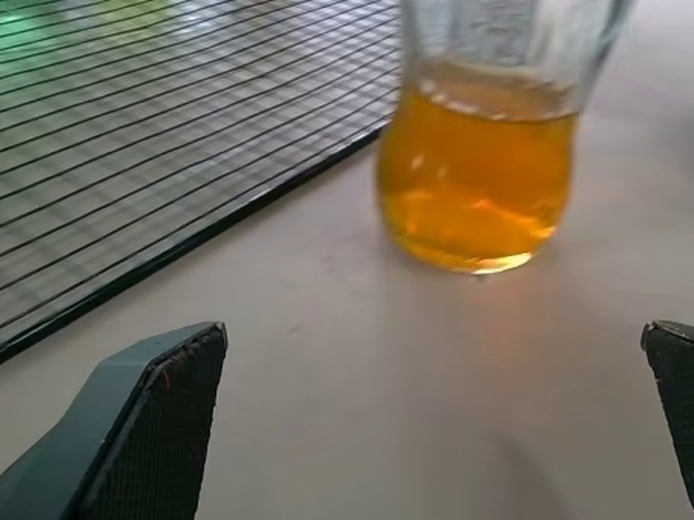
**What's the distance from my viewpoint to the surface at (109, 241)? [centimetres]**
15.8 centimetres from the camera.

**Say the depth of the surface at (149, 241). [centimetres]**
16.1 centimetres.

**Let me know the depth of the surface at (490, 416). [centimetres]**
About 12.7 centimetres.

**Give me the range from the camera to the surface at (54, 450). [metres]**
Roughly 0.063 metres.

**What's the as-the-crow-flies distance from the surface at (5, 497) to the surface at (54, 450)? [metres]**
Looks like 0.006 metres.

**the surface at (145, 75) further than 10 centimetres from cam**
Yep

